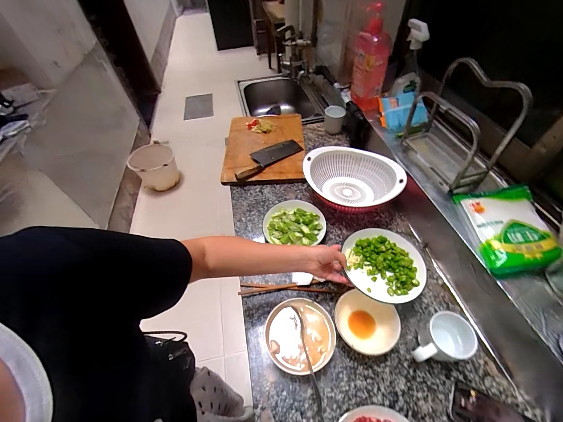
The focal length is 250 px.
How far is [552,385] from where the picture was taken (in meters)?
0.44

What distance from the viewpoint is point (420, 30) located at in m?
0.63

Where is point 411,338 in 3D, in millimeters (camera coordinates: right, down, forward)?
(280, 275, 527)

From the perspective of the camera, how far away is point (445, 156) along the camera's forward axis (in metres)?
0.63

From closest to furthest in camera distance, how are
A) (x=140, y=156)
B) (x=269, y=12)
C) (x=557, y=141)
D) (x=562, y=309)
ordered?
(x=562, y=309)
(x=557, y=141)
(x=140, y=156)
(x=269, y=12)

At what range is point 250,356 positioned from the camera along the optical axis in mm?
516

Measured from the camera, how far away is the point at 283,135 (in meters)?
0.97

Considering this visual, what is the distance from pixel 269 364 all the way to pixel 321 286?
205 millimetres

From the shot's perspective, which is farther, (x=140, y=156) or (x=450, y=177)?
(x=140, y=156)

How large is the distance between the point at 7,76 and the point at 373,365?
1681mm

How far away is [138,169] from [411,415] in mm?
1765

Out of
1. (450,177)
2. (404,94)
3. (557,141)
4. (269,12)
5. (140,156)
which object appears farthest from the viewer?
(269,12)

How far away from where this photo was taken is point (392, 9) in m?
0.86

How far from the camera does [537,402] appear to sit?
0.44 meters

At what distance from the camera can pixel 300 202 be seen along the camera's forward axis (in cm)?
72.2

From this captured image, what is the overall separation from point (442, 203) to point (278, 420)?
1.925 ft

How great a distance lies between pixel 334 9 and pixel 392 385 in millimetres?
1288

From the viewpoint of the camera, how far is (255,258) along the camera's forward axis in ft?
1.46

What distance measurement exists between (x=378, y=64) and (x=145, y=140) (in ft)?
6.10

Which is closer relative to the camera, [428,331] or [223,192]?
[428,331]

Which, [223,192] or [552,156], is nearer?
[552,156]

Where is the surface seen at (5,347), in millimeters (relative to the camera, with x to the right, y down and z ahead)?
(-168, 83, 149)

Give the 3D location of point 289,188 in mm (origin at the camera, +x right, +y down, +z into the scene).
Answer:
(24, -73, 805)
